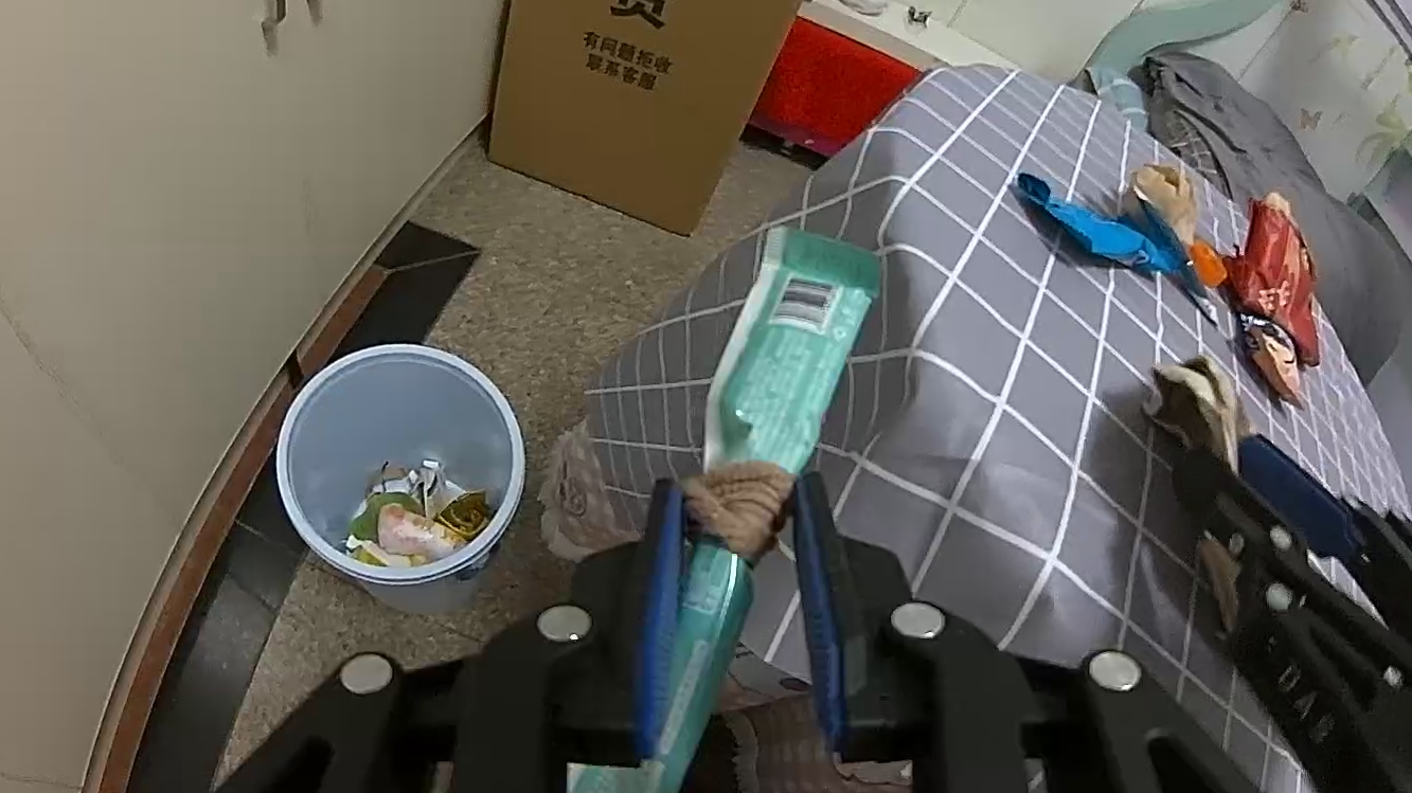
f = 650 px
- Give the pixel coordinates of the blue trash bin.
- (400, 474)
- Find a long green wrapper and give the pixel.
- (782, 358)
